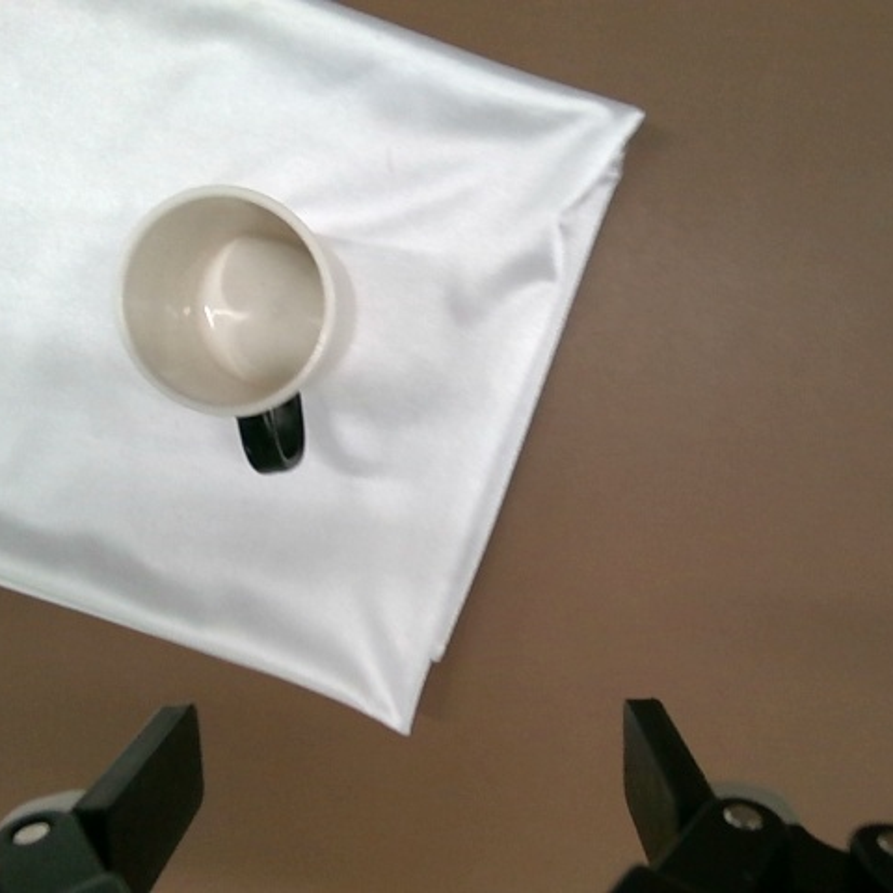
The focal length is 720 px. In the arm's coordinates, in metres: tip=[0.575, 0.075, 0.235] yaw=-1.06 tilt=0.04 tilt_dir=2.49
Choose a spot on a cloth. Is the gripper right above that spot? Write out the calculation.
Cloth: at (30, 466)
Spot straight below the gripper: (454, 503)
Gap right in the picture ~ -0.234 m
Gap up in the picture ~ 0.022 m
Picture right, in the arm's axes = (cos(yaw), sin(yaw)) = (cos(-1.06), sin(-1.06)) = (0.489, -0.872)
Picture up, in the arm's axes = (-sin(yaw), cos(yaw)) = (0.872, 0.489)
Move = gap right * picture right + gap up * picture up = -0.234 * (0.489, -0.872) + 0.022 * (0.872, 0.489) = (-0.095, 0.215) m
Goal = tip + move = (0.575, 0.075) + (-0.095, 0.215) = (0.480, 0.290) m
Distance to move = sqrt((-0.095)**2 + 0.215**2) = 0.235 m
Lined up (within 0.02 m)? 0.235 >= 0.02, so no
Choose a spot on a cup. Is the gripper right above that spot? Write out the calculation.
Cup: at (227, 283)
Spot straight below the gripper: (454, 503)
Gap right in the picture ~ -0.120 m
Gap up in the picture ~ 0.119 m
Picture right, in the arm's axes = (cos(yaw), sin(yaw)) = (cos(-1.06), sin(-1.06)) = (0.489, -0.872)
Picture up, in the arm's axes = (-sin(yaw), cos(yaw)) = (0.872, 0.489)
Move = gap right * picture right + gap up * picture up = -0.120 * (0.489, -0.872) + 0.119 * (0.872, 0.489) = (0.045, 0.163) m
Goal = tip + move = (0.575, 0.075) + (0.045, 0.163) = (0.620, 0.238) m
Distance to move = sqrt(0.045**2 + 0.163**2) = 0.169 m
Lined up (within 0.02 m)? 0.169 >= 0.02, so no
